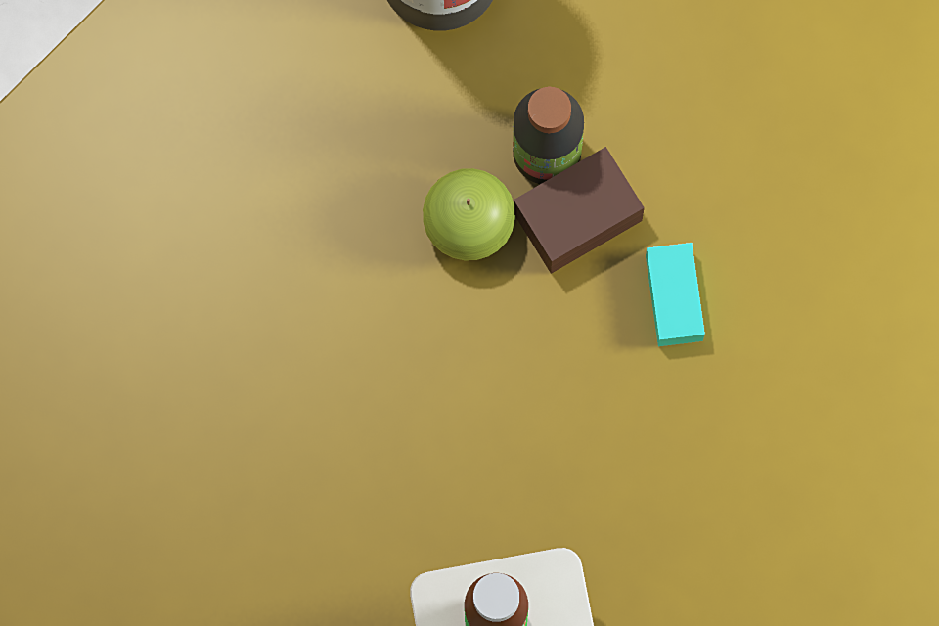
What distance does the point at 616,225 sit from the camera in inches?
99.45

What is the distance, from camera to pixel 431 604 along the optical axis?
2.42 metres

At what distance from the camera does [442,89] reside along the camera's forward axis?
8.475 feet

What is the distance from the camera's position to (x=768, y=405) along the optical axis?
2.53 metres

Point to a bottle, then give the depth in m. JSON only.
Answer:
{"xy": [547, 133], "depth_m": 2.473}

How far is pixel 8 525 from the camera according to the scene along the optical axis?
2512mm

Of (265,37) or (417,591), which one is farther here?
(265,37)

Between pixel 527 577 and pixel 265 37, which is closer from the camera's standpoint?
pixel 527 577

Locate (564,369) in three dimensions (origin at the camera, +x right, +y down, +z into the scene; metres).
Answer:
(0.068, 0.040, 2.535)

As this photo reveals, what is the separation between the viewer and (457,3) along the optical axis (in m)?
2.54

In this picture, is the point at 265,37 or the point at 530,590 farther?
the point at 265,37

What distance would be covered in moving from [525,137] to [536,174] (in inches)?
2.50

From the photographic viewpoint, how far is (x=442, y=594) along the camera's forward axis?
2423 mm

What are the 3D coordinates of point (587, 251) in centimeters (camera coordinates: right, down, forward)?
(8.5, -4.4, 255.2)

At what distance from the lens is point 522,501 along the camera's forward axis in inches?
98.97

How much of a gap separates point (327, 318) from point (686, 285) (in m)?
0.26

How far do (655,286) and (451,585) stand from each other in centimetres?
27.1

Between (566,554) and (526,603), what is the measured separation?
0.11m
